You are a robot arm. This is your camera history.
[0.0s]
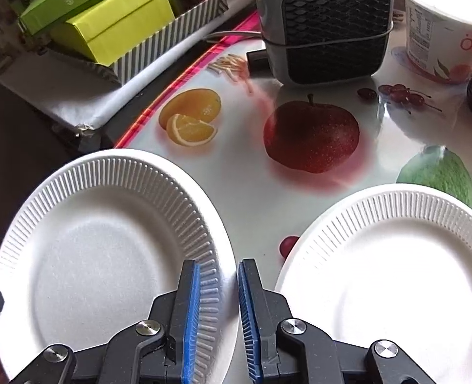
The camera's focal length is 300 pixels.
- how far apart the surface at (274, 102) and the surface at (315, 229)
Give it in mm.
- 147 millimeters.
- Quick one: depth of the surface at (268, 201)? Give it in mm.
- 223 millimeters.
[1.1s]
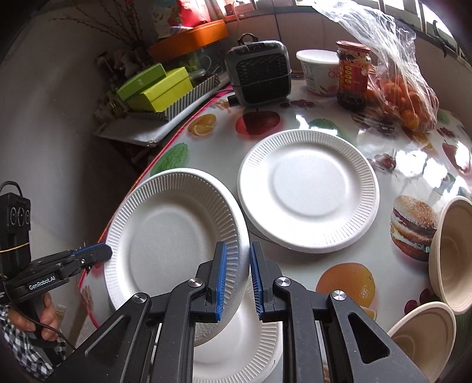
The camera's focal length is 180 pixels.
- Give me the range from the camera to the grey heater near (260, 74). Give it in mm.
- 268 millimeters.
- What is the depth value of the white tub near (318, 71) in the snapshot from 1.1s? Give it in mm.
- 266 millimeters.
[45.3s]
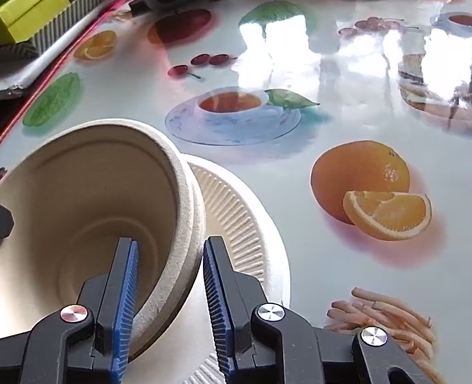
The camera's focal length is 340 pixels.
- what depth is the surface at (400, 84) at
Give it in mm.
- 245 millimeters.
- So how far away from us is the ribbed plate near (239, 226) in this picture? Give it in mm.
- 177 millimeters.
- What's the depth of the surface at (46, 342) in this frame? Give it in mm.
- 63 millimeters.
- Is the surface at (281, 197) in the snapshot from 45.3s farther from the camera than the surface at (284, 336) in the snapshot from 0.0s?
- Yes.
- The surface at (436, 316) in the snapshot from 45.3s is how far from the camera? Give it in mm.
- 148 millimeters.
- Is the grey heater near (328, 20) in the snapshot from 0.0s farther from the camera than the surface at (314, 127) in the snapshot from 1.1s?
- No.
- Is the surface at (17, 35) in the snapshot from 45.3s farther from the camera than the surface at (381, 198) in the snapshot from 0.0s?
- Yes.
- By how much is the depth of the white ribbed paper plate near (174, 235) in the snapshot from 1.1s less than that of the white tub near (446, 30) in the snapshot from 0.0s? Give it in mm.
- 41 millimeters.
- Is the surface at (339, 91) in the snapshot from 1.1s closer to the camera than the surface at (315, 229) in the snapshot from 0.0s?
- No.
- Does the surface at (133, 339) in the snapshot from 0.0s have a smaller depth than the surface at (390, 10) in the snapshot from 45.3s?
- Yes.
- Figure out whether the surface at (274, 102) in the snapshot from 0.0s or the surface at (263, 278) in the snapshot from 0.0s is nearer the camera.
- The surface at (263, 278) in the snapshot from 0.0s.
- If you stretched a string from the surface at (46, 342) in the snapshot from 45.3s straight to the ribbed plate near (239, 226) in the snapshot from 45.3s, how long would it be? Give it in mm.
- 123 millimeters.
